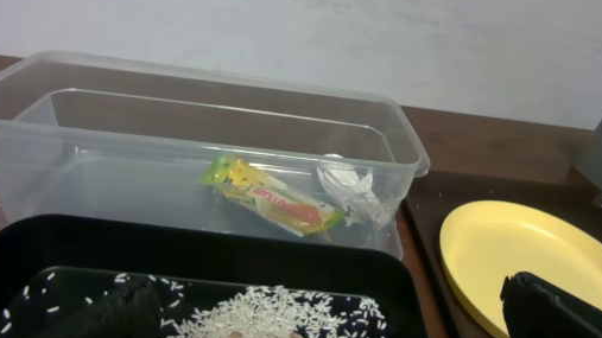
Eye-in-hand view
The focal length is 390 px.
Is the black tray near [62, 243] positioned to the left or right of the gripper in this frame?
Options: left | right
left
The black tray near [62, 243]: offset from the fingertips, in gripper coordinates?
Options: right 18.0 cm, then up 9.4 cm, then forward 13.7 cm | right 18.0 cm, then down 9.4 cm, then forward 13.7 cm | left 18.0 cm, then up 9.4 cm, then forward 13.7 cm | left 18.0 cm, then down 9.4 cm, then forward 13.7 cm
left 18.0 cm, then down 9.4 cm, then forward 13.7 cm
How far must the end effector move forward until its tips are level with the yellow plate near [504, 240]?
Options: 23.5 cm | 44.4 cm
23.5 cm
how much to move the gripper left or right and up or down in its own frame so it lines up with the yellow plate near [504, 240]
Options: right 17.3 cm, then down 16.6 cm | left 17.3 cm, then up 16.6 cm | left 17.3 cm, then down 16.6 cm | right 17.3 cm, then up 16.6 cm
right 17.3 cm, then down 16.6 cm
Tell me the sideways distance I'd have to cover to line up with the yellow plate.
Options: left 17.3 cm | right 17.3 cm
right 17.3 cm
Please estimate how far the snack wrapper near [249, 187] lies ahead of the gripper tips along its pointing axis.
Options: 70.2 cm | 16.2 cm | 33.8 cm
16.2 cm
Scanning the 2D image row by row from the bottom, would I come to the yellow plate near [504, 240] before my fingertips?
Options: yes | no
no
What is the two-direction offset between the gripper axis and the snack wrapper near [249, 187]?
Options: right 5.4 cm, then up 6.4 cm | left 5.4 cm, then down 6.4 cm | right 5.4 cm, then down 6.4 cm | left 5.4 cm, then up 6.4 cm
left 5.4 cm, then down 6.4 cm
